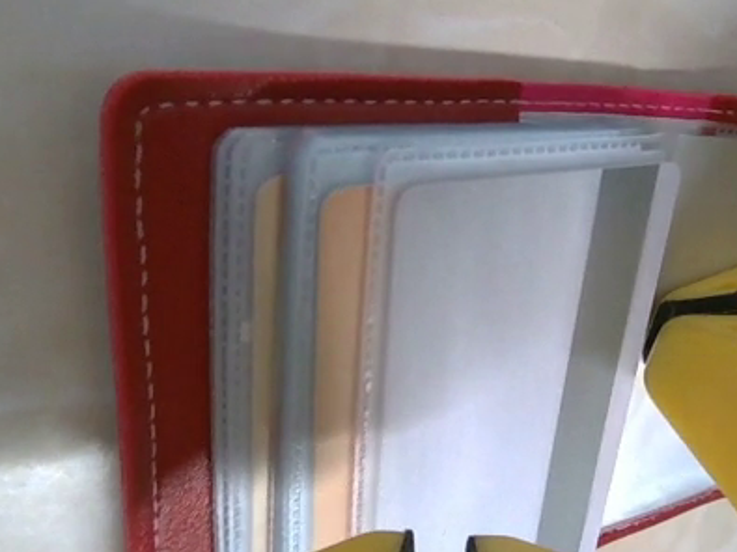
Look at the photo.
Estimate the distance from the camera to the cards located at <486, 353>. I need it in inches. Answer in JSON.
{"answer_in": 4.7}
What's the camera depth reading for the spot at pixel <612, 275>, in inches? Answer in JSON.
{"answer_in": 4.9}
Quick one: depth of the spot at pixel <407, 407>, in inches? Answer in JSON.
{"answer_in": 4.6}
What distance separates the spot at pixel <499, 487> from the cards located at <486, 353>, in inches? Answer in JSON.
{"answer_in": 1.2}
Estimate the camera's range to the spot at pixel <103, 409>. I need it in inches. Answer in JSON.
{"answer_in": 4.0}
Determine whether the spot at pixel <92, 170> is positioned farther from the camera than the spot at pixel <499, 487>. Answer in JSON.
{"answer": false}
